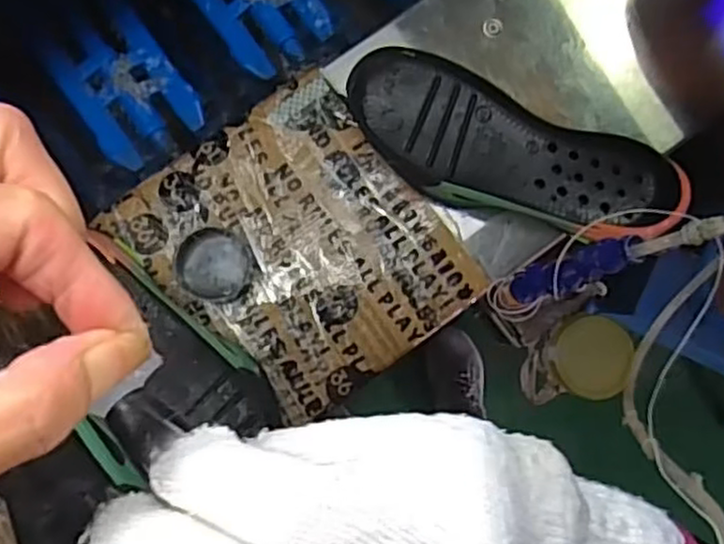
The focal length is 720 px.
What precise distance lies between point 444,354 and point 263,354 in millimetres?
722

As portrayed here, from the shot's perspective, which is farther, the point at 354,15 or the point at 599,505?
the point at 354,15

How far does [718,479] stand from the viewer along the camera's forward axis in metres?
1.362

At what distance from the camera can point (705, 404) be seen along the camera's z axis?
1.335m

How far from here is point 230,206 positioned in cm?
60.9

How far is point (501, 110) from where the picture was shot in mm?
600

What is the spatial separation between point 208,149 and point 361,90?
13.7cm

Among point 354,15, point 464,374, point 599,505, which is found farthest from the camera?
point 464,374

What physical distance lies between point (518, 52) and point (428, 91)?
9.3cm

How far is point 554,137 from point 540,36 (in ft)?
0.319

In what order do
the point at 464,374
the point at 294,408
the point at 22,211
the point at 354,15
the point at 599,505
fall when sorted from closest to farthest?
the point at 22,211
the point at 599,505
the point at 294,408
the point at 354,15
the point at 464,374

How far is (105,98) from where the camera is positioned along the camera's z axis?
2.115ft

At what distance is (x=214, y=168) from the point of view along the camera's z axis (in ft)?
1.999

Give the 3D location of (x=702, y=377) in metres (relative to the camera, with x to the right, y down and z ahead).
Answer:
(0.638, 0.198, 1.332)

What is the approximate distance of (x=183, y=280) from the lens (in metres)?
0.591

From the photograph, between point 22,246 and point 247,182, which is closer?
point 22,246

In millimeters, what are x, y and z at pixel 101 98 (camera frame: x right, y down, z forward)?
(-228, -152, 646)

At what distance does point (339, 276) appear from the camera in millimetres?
605

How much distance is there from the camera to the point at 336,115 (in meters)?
0.614

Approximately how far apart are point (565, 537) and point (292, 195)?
449 millimetres

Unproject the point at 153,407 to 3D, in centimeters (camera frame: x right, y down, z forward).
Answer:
(-6.1, 3.9, 21.7)

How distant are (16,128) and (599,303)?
3.704 feet

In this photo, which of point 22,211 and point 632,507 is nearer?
point 22,211
